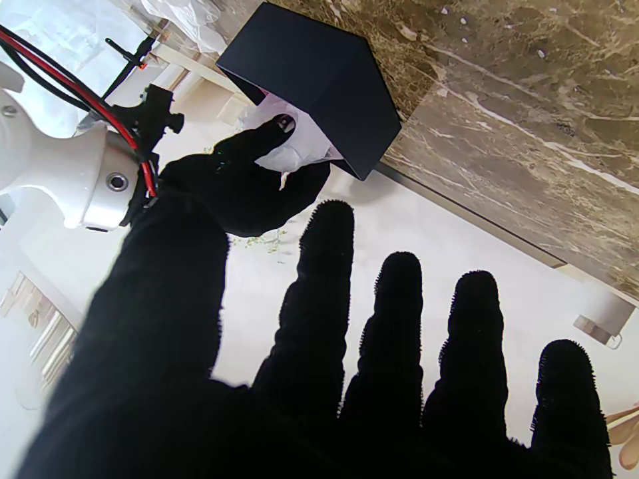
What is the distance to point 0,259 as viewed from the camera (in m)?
1.06

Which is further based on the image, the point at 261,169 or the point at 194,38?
the point at 194,38

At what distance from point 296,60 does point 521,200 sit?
0.844ft

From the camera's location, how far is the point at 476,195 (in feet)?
1.43

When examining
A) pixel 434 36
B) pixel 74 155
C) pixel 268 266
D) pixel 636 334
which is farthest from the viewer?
pixel 268 266

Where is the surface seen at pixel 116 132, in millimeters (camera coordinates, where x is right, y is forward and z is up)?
(-150, 288, 79)

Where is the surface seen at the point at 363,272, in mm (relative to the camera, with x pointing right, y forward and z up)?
(81, 651, -59)

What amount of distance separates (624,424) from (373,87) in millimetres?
522

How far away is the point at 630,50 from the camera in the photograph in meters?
0.14

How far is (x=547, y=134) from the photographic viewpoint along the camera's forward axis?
23.6 cm

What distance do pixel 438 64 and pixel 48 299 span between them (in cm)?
102.7

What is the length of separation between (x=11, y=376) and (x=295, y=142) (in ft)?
3.23

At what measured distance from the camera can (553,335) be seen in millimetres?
493

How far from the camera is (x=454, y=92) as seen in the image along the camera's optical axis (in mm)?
268

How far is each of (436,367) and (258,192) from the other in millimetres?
405

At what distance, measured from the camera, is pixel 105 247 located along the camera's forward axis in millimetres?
910

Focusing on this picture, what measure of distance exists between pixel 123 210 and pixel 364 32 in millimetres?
226

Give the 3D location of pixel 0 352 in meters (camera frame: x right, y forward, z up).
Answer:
(-0.767, 0.946, -0.275)

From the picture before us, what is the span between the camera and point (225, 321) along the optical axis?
0.75 meters

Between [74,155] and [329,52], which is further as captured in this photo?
[329,52]

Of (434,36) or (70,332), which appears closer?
(434,36)

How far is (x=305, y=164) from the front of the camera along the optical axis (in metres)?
0.35

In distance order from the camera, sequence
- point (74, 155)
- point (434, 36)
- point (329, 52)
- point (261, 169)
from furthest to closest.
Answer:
point (261, 169) > point (329, 52) > point (74, 155) > point (434, 36)
